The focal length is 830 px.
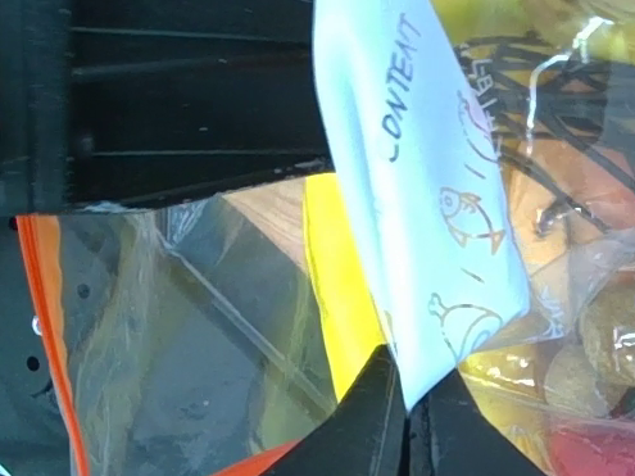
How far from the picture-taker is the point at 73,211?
0.465 ft

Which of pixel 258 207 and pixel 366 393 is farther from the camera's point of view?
pixel 258 207

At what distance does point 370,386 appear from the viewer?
0.389ft

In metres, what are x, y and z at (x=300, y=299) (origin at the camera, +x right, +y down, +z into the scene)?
(-0.005, 0.023, 0.311)

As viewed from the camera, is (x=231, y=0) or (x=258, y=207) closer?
(x=231, y=0)

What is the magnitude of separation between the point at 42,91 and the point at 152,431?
0.775 ft

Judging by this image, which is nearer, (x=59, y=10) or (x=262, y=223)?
(x=59, y=10)

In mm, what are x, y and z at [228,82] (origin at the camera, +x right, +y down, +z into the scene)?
(-15, -27, 146)

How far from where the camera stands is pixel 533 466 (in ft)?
0.283

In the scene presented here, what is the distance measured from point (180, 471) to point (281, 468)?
0.838 ft

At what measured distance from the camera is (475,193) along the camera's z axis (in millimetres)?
113

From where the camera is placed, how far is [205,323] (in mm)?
326

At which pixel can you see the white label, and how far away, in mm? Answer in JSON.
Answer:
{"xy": [398, 159], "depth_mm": 108}

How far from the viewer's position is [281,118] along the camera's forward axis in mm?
154

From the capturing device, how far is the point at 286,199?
30.7cm

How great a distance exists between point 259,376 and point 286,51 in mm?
193

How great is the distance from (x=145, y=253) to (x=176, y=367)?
4.6cm

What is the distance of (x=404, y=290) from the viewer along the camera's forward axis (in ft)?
0.358
